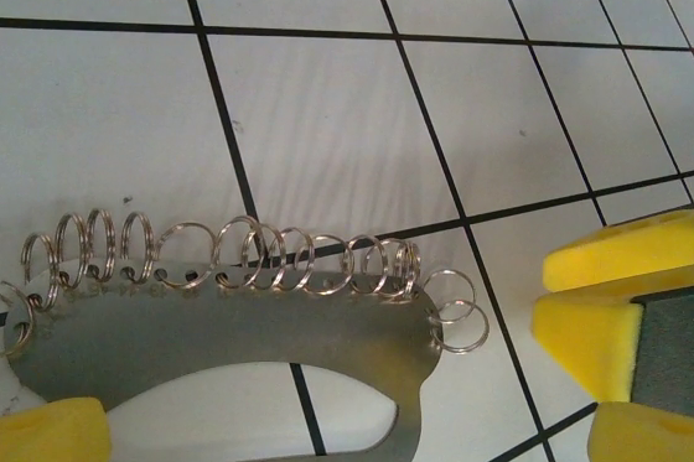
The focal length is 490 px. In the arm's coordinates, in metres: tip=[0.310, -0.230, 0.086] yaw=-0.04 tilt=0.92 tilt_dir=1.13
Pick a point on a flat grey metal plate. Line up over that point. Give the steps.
Flat grey metal plate: pixel (196, 343)
Where the gripper would land: (239, 428)
Gap right in the picture ≈ -0.017 m
Gap up in the picture ≈ 0.026 m
Picture right, in the arm's axes = (cos(yaw), sin(yaw)) = (cos(-0.04), sin(-0.04)) = (0.999, -0.040)
Picture up, in the arm's axes = (-sin(yaw), cos(yaw)) = (0.040, 0.999)
Move = gap right × picture right + gap up × picture up = -0.017 × (0.999, -0.040) + 0.026 × (0.040, 0.999) = (-0.016, 0.027) m
Target = tip + move = (0.310, -0.230) + (-0.016, 0.027) = (0.294, -0.203) m
Distance to move = √((-0.016)² + 0.027²) = 0.031 m
Already lined up (within 0.02 m)? 0.031 ≥ 0.02, so no
